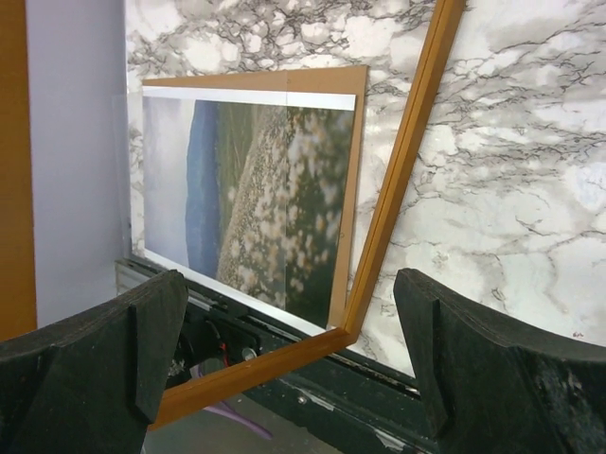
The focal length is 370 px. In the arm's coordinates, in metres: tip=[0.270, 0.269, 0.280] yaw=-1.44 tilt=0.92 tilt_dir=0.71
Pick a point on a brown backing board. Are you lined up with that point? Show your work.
Brown backing board: pixel (344, 80)
Where the gripper would land if it went straight down: (456, 216)
Gap right in the image: about -0.120 m
Gap up in the image: about 0.143 m
Image right, in the arm's axes = (cos(yaw), sin(yaw)) = (cos(-1.44), sin(-1.44)) = (0.130, -0.991)
Image up, in the arm's axes = (-sin(yaw), cos(yaw)) = (0.991, 0.130)
Move = gap right * image right + gap up * image up = -0.120 * (0.130, -0.991) + 0.143 * (0.991, 0.130) = (0.126, 0.138) m
Goal = tip + move = (0.270, 0.269) + (0.126, 0.138) = (0.396, 0.407) m
Length of the move = sqrt(0.126^2 + 0.138^2) = 0.187 m
Lined up (within 0.02 m)? 0.187 >= 0.02, so no
